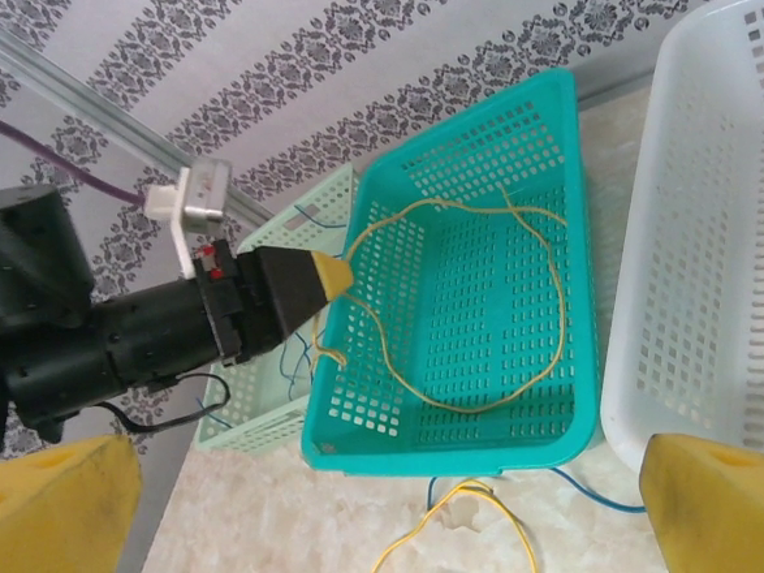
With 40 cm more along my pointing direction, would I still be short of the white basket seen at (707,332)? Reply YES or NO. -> NO
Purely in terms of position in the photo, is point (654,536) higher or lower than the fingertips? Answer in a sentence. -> In the photo, point (654,536) appears lower than the fingertips.
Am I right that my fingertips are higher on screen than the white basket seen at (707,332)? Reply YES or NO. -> NO.
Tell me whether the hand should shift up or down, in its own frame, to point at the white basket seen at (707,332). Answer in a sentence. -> Go down.
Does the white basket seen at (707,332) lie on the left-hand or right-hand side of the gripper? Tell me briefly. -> Right, that's it.
